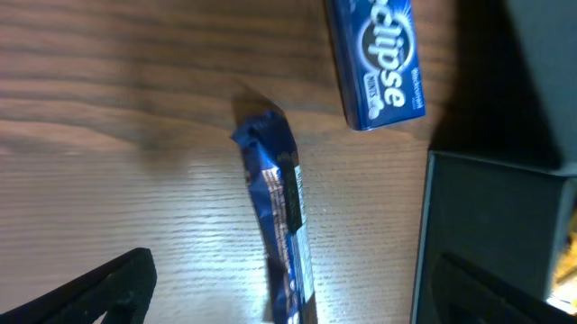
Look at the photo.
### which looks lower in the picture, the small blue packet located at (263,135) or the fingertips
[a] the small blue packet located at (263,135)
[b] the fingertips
[b]

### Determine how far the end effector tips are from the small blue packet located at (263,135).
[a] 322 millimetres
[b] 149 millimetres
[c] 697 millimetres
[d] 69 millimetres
[d]

